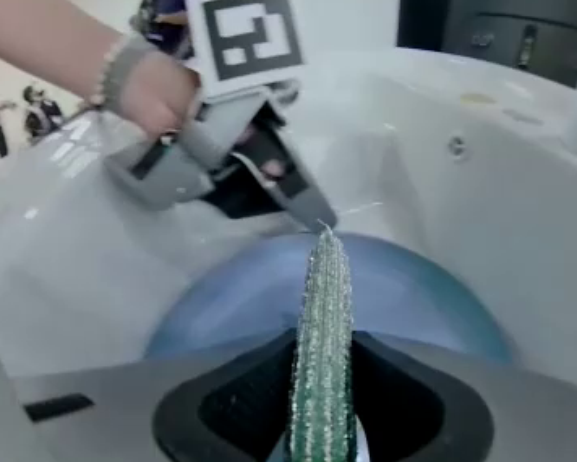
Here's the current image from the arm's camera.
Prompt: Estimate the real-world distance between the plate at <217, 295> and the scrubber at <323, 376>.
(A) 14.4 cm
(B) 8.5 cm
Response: A

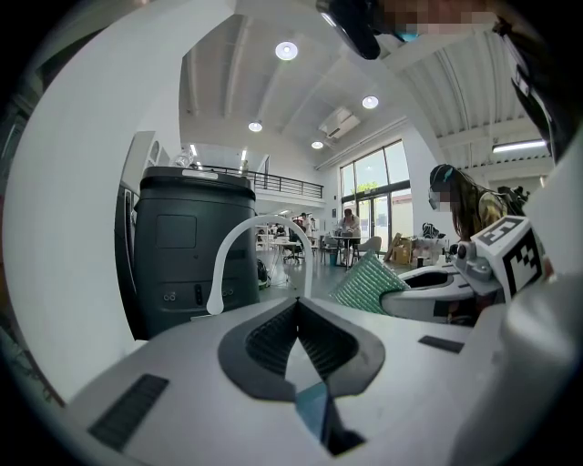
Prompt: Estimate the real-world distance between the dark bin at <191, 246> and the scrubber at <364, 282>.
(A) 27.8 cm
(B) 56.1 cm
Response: B

